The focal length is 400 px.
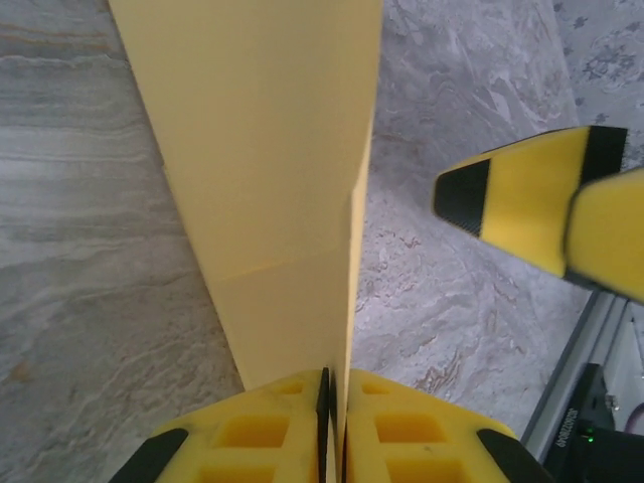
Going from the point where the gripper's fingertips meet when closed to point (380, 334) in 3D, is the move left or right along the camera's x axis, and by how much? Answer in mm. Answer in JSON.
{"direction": "right", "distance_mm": 21}

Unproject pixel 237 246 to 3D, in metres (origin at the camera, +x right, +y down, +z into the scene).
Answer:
(-0.027, 0.001, 0.120)

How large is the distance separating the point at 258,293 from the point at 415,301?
9.0 centimetres

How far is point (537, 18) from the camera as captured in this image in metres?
0.387

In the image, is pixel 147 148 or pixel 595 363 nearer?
pixel 147 148

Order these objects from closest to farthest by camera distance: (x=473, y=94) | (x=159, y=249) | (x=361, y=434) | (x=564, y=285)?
(x=361, y=434) < (x=159, y=249) < (x=473, y=94) < (x=564, y=285)

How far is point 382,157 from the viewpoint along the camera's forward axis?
182mm

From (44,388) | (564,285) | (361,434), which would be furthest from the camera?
(564,285)

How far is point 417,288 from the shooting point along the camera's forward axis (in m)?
0.187

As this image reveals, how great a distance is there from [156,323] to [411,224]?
12.5 centimetres

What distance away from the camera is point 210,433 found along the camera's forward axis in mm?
61

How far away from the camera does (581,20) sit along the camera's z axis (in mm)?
459

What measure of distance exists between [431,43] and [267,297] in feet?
0.612

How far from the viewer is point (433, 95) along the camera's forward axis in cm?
22.2

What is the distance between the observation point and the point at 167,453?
0.184 ft

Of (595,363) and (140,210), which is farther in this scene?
(595,363)

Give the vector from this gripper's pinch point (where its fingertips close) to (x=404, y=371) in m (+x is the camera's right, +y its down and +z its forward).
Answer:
(0.032, 0.022, 0.080)

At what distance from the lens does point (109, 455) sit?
9.2 cm

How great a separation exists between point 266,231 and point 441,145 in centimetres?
13.8

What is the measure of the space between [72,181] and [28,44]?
0.033 metres

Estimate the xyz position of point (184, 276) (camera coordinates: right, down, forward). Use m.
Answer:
(-0.040, 0.010, 0.111)

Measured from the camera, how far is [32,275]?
87mm

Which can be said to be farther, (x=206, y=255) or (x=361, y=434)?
(x=206, y=255)

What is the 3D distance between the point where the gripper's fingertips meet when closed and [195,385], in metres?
0.041

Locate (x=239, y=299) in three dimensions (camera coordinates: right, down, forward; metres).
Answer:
(-0.026, 0.017, 0.119)

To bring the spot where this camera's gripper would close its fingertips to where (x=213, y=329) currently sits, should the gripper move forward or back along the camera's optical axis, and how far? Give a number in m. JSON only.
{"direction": "forward", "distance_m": 0.022}
